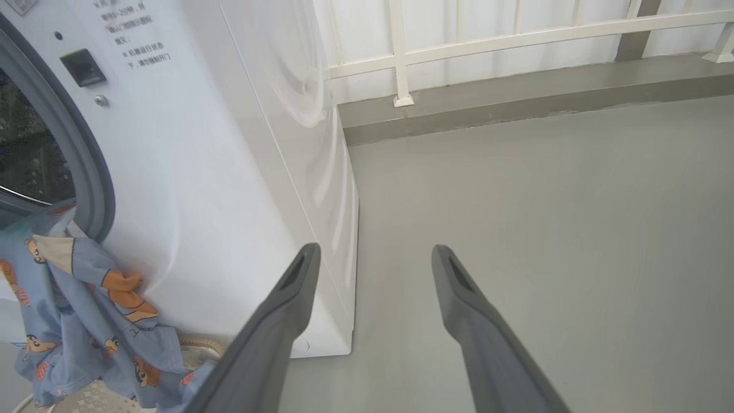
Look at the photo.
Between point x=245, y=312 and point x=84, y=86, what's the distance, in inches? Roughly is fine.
11 inches.

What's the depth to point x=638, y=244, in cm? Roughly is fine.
51 centimetres.

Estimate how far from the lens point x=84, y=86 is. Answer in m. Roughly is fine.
0.19 metres.

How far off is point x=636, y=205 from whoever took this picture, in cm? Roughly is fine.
58 centimetres.

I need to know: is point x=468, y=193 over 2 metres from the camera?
No.

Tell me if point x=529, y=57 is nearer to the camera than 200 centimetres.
Yes.

